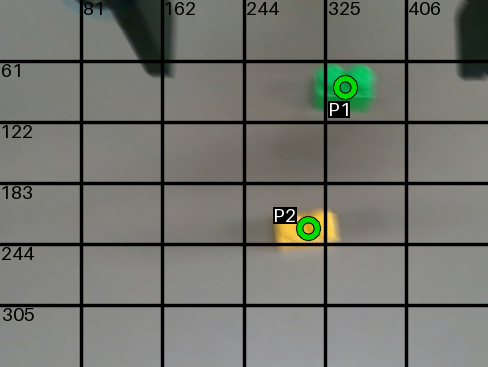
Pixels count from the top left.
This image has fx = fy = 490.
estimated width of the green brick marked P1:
3 inches
